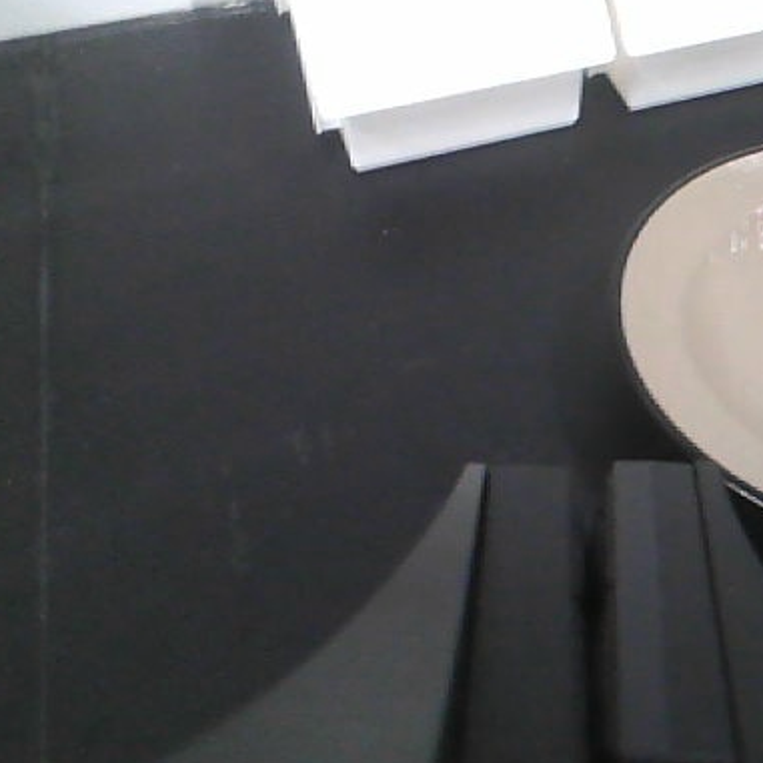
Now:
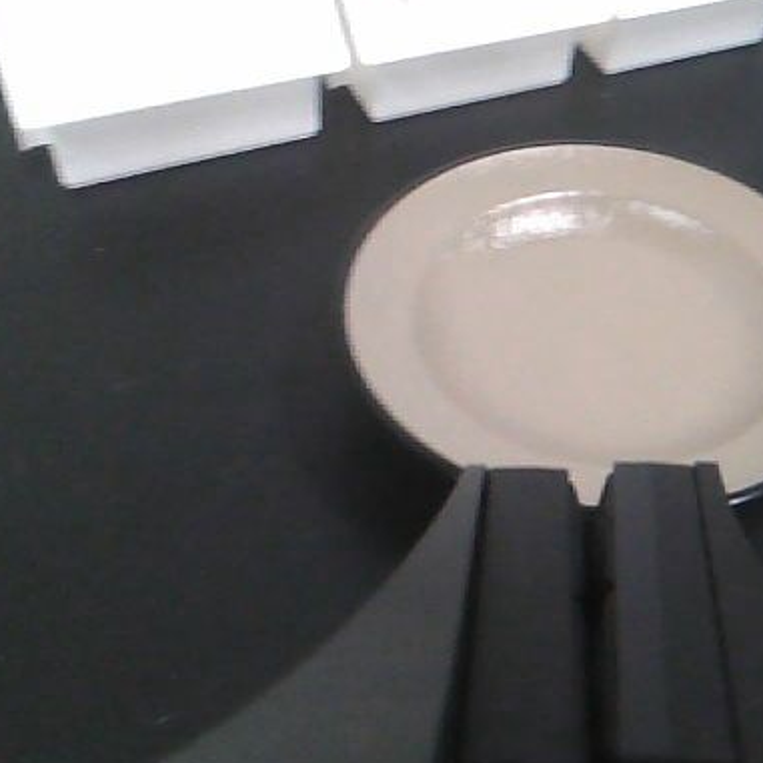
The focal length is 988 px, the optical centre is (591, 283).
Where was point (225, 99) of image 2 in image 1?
[499, 90]
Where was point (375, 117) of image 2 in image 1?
[632, 105]
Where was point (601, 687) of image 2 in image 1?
on the gripper
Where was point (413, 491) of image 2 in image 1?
hidden
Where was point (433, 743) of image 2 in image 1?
on the gripper
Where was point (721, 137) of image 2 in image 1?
out of view
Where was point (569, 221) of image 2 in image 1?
out of view
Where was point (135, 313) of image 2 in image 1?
[415, 294]
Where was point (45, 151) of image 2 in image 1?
[338, 134]
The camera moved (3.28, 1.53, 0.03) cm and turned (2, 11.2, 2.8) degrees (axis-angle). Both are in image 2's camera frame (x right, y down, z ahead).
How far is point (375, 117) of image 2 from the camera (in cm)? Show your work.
In image 1: (632, 105)
Lens distortion: small
Without the rotation = (632, 105) rotated by (-2, -11.2, -2.8) degrees = (430, 142)
Shift in x = 430 - 375 = 55 px
Pixels from centre = 430 - 591 = -161 px
Depth = (focal length · move right - pixels from centre · move ahead) / shift = (988 · 3.28 - (-161) · 0.03) / 55 = (3240.64 - (-4.83)) / 55 = 3245.47 / 55 = 59.0 cm
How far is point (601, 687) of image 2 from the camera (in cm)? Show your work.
In image 1: it moves with the camera, so can't triangulate
Depth by eye ≈ 8.6 cm
